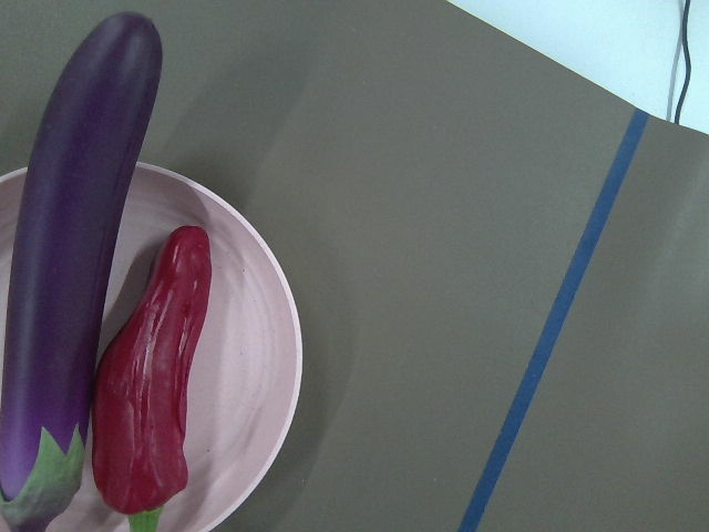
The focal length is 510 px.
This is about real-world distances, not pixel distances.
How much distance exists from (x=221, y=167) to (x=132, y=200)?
50mm

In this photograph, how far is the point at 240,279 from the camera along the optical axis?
279 millimetres

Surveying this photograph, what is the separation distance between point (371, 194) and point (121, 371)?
160mm

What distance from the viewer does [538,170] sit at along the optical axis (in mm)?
311

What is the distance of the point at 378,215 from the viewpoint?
0.298 meters

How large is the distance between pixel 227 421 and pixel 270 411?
27mm

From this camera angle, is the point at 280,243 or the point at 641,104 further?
the point at 641,104

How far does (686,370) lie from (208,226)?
29.7 cm

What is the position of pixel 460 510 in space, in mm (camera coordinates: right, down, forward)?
(61, 139, 294)

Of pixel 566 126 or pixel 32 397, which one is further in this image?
pixel 566 126

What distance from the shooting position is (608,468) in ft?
1.003

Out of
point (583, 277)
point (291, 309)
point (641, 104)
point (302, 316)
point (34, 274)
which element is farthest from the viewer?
point (641, 104)

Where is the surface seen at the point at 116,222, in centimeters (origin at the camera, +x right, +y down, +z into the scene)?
(-10.9, -2.1, 23.6)

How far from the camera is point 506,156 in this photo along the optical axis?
0.309 meters

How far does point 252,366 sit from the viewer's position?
0.912ft

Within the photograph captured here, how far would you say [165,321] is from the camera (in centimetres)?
24.5

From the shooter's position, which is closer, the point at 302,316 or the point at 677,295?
the point at 302,316

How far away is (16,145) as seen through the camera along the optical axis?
277 millimetres

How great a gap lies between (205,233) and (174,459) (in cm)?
11.1

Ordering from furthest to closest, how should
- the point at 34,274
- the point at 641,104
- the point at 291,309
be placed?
the point at 641,104, the point at 291,309, the point at 34,274

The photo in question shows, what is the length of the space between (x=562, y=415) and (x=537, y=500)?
0.051 metres

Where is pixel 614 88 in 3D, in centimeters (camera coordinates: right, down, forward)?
(17.3, -12.0, 34.2)

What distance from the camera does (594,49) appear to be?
33.4cm
